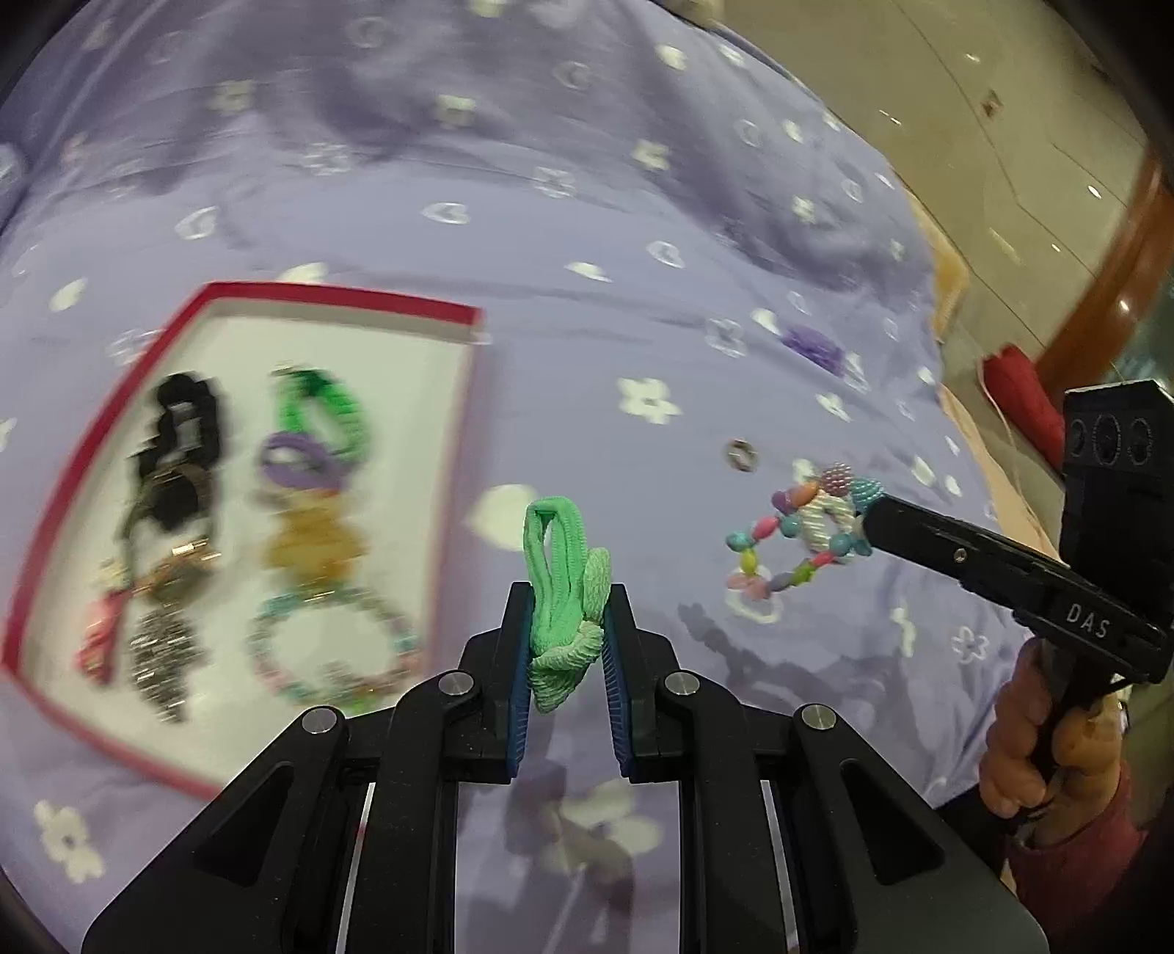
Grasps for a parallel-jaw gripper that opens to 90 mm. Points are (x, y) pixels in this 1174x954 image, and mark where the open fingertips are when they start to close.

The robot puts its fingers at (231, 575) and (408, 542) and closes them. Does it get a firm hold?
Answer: Yes

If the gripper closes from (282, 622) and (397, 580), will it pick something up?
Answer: No

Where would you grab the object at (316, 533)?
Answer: [[266, 523], [373, 499]]

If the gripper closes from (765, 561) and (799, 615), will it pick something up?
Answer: Yes

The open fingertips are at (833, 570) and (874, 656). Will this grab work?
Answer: No

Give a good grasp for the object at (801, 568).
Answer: [[754, 547], [796, 629]]

